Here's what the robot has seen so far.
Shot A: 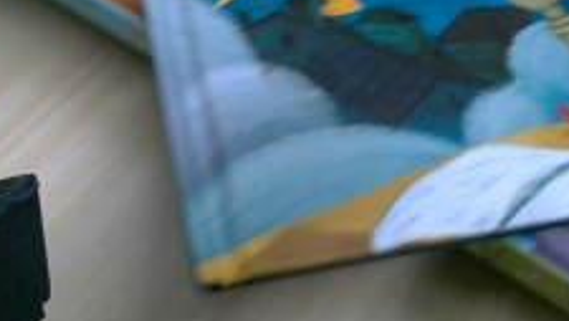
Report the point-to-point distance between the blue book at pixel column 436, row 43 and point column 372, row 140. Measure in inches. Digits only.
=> 1.6
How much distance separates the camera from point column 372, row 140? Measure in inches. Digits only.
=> 4.6
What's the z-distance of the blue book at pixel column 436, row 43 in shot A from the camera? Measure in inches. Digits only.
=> 5.6
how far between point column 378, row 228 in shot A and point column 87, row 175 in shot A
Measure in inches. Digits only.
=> 3.3
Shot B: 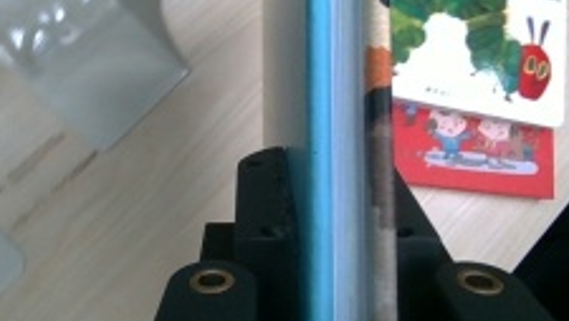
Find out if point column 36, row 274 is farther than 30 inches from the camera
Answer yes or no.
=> No
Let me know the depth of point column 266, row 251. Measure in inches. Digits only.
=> 3.2
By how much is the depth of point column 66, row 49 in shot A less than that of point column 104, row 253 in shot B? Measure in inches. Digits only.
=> 6.9
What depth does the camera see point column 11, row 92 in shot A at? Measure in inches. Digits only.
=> 6.4
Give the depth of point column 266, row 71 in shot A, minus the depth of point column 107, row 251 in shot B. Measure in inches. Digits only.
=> -8.9
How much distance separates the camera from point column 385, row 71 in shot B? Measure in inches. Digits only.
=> 2.8
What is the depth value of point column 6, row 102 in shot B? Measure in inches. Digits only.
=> 13.9
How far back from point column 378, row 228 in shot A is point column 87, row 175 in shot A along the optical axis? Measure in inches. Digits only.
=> 1.4
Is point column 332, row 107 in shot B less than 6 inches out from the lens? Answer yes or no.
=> Yes
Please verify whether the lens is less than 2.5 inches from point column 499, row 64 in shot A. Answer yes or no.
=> No
